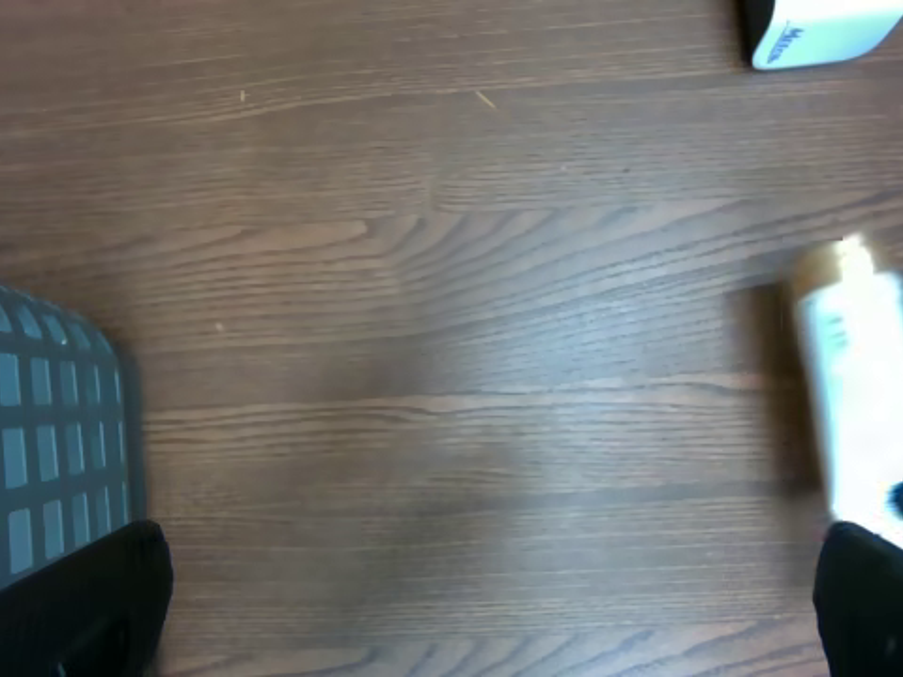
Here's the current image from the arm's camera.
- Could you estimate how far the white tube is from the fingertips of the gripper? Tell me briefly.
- Something like 322 millimetres.
